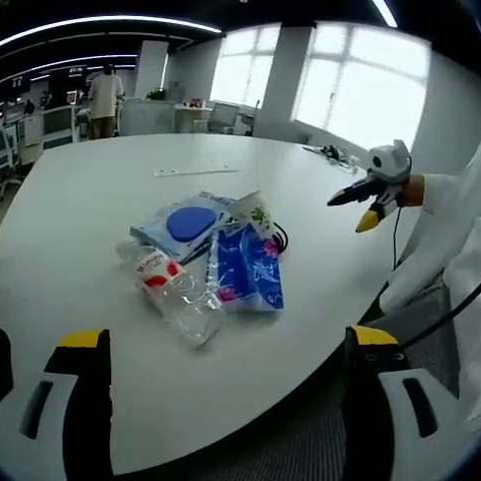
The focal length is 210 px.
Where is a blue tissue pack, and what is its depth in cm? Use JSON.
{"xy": [243, 275], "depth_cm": 27.2}
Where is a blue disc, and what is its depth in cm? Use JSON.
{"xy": [186, 222], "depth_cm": 37.8}
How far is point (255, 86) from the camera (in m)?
3.021
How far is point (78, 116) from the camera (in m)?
2.103
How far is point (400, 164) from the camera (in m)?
0.272
